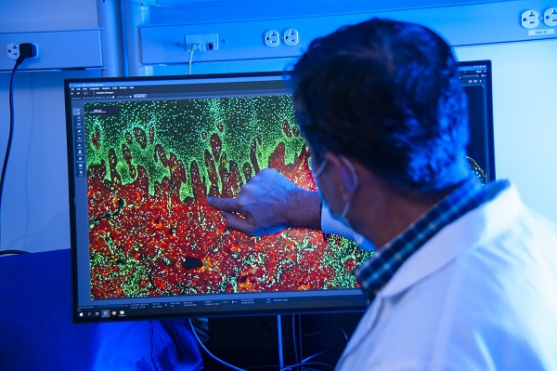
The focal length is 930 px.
Please, the length of the computer monitor?
=> Around 0.70 m, longest side.
